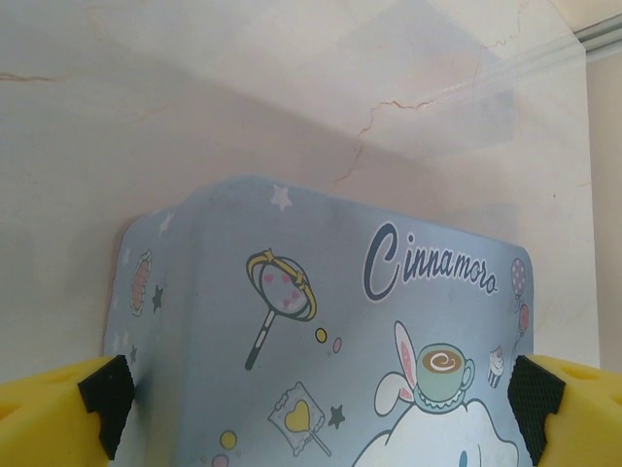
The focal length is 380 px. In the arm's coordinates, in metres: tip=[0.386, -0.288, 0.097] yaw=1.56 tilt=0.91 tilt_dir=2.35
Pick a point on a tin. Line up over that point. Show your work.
Tin: pixel (321, 331)
Going straight down, the gripper lands at: (318, 373)
Gap right in the image ≈ 0.001 m
Gap up in the image ≈ 0.010 m
Image right, in the arm's axes = (cos(yaw), sin(yaw)) = (cos(1.56), sin(1.56)) = (0.011, 1.000)
Image up, in the arm's axes = (-sin(yaw), cos(yaw)) = (-1.000, 0.011)
Move = gap right · image right + gap up · image up = 0.001 · (0.011, 1.000) + 0.010 · (-1.000, 0.011) = (-0.010, 0.001) m
Target = tip + move = (0.386, -0.288) + (-0.010, 0.001) = (0.376, -0.287) m
Length of the move = √((-0.010)² + 0.001²) = 0.010 m
Already lined up (within 0.02 m)? 0.010 < 0.02, so yes
